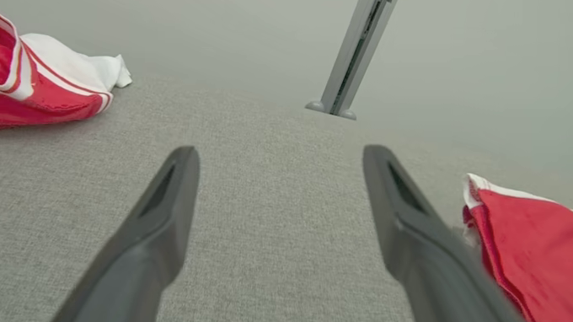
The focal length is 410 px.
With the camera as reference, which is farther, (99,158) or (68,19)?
(68,19)

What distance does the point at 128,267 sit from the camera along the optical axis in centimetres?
7.3

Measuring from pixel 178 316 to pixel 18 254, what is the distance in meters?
0.09

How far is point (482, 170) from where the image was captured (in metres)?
0.48

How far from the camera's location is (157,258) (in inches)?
3.13

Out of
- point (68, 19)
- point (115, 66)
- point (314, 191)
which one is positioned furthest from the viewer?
point (68, 19)

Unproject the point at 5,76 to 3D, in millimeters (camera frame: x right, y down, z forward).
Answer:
(-183, -55, 265)

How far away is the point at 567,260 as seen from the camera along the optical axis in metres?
0.28

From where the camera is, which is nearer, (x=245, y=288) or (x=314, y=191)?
(x=245, y=288)

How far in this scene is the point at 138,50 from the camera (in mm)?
757

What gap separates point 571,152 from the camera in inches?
37.54

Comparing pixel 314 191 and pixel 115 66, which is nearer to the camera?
pixel 314 191

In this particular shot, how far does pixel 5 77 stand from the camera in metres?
0.26

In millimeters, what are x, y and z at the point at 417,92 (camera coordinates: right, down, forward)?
(269, -142, 845)

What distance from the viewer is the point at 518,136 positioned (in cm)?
91.8

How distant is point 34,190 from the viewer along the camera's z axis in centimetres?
24.9

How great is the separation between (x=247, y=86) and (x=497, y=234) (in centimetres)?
60.7

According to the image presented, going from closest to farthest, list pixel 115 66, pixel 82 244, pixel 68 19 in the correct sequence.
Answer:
pixel 82 244 < pixel 115 66 < pixel 68 19

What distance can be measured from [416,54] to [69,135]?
0.67m

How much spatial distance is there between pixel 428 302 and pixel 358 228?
24.0 cm

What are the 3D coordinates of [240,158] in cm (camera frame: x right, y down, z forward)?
(-3.8, -0.3, 33.9)

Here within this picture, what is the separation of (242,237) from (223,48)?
0.57m

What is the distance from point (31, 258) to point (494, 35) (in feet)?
2.73
